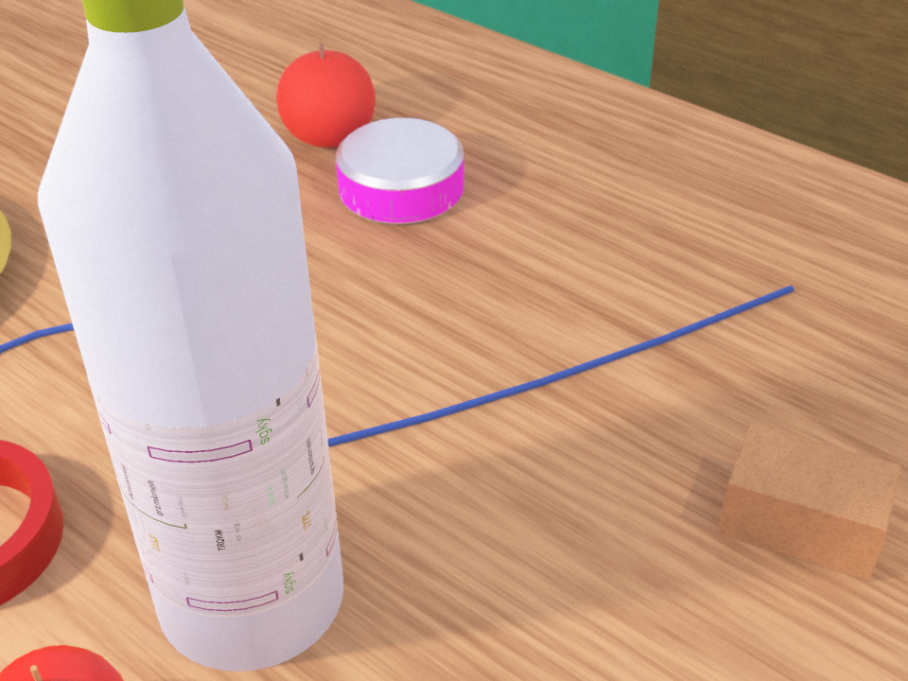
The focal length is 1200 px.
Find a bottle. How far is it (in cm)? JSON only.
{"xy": [197, 337], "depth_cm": 40.6}
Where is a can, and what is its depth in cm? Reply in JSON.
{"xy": [400, 171], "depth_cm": 77.3}
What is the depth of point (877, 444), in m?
0.636
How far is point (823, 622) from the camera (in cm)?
55.1
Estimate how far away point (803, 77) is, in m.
2.218
